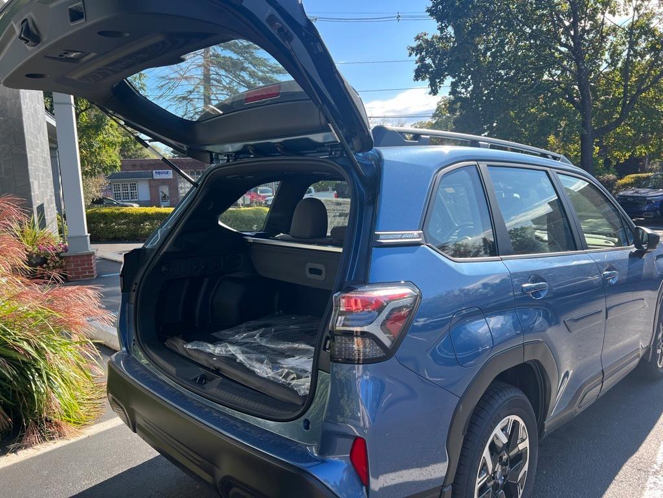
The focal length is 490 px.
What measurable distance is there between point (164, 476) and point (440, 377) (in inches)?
77.8

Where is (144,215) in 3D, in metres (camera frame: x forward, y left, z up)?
(16.64, 6.36, 1.13)

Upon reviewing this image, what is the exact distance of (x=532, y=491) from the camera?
2.77m

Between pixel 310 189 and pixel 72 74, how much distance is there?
2.11 meters

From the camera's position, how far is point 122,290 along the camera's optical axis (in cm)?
296

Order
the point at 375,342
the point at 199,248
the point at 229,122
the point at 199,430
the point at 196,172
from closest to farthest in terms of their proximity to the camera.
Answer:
1. the point at 375,342
2. the point at 199,430
3. the point at 229,122
4. the point at 199,248
5. the point at 196,172

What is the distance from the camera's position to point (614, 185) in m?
24.7

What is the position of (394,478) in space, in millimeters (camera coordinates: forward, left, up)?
(1764, -227, -823)

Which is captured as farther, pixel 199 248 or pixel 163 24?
pixel 199 248

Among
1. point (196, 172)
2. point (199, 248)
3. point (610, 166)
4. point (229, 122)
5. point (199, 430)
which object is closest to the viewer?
point (199, 430)

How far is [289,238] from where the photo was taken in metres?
3.62

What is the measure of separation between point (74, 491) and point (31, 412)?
0.77m

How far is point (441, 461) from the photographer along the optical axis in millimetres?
1897

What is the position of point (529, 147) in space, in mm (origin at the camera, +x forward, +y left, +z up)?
(3021, -1218, 624)

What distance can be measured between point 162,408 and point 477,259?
5.23ft

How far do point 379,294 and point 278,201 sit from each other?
2.54m

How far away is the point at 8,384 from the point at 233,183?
1.94m

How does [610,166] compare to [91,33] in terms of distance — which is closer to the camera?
[91,33]

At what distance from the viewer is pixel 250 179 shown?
3396 millimetres

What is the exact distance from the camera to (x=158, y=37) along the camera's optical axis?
1.99 metres

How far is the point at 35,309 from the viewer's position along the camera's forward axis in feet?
11.4

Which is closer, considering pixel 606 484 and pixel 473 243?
pixel 473 243

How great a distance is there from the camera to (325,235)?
327cm
